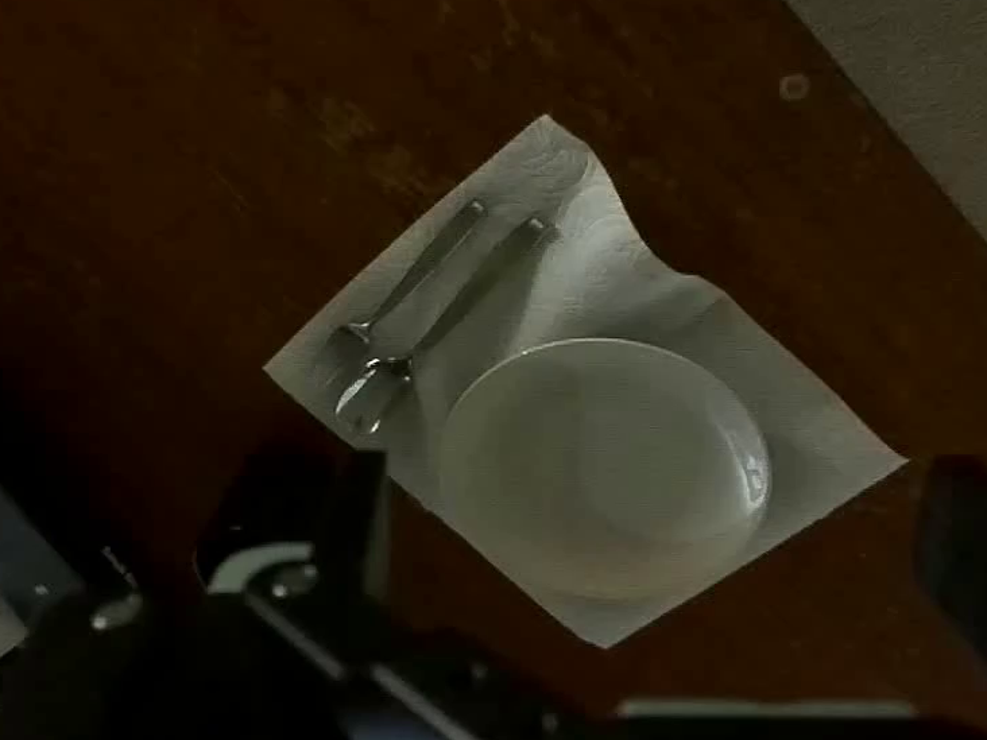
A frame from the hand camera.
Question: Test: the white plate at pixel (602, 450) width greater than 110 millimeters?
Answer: Yes.

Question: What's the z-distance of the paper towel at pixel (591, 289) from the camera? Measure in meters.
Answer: 0.589 meters from the camera.

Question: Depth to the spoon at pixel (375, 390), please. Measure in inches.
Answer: Roughly 26.2 inches from the viewpoint.

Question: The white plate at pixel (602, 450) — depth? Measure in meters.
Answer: I'd estimate 0.666 meters.

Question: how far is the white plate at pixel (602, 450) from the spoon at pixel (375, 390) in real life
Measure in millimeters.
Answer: Around 158 millimeters, point to point.

